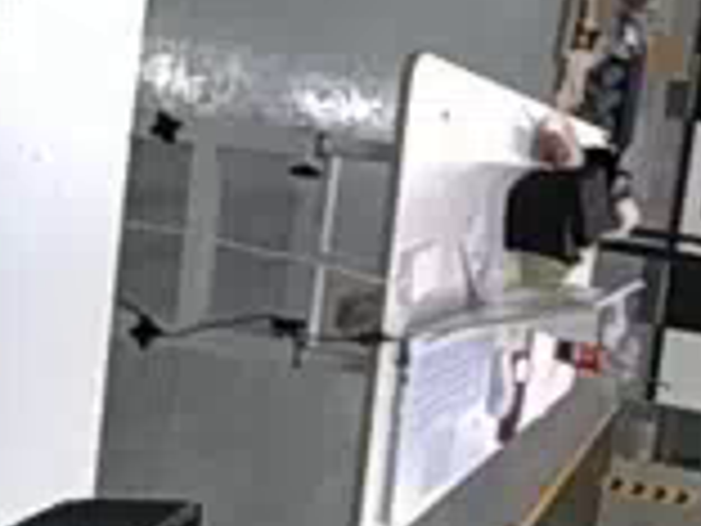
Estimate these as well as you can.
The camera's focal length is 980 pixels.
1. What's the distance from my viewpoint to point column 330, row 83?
2508 mm
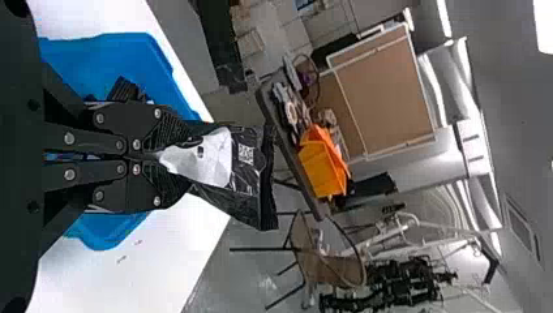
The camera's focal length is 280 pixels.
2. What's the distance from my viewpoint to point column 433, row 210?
4483 mm
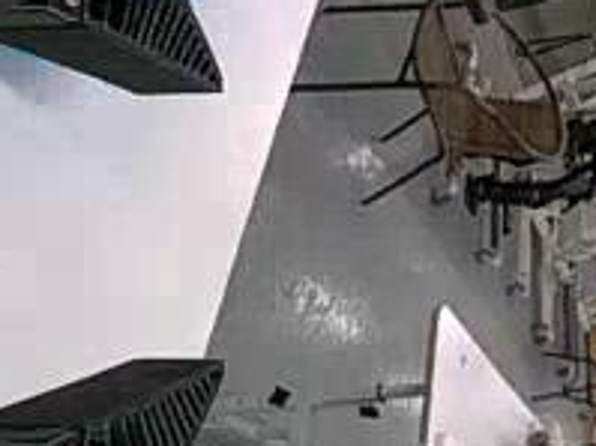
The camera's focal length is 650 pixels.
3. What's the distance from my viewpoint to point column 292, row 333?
1997 mm
